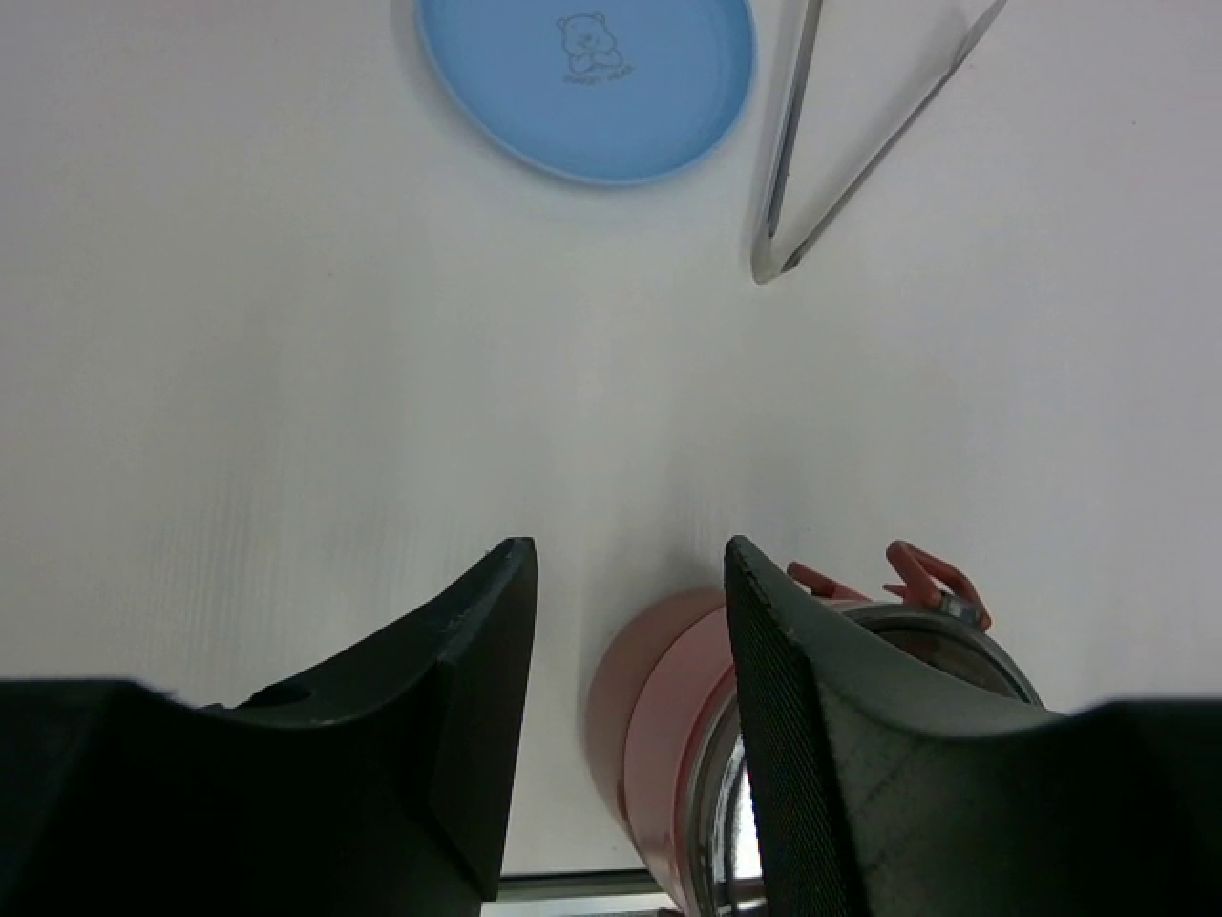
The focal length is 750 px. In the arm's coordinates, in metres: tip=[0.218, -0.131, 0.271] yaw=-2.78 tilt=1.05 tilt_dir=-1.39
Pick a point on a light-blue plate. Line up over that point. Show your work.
Light-blue plate: pixel (600, 90)
Going straight down, the gripper lands at: (487, 565)
Gap right in the picture: about 0.057 m
Gap up in the picture: about 0.278 m
Picture right, in the arm's axes = (cos(yaw), sin(yaw)) = (cos(-2.78), sin(-2.78)) = (-0.935, -0.354)
Picture up, in the arm's axes = (-sin(yaw), cos(yaw)) = (0.354, -0.935)
Move = gap right * picture right + gap up * picture up = 0.057 * (-0.935, -0.354) + 0.278 * (0.354, -0.935) = (0.045, -0.280) m
New position = tip + move = (0.218, -0.131) + (0.045, -0.280) = (0.263, -0.411) m
Distance to move = sqrt(0.045^2 + (-0.280)^2) = 0.284 m
Lined up already (within 0.02 m)? 0.284 >= 0.02, so no
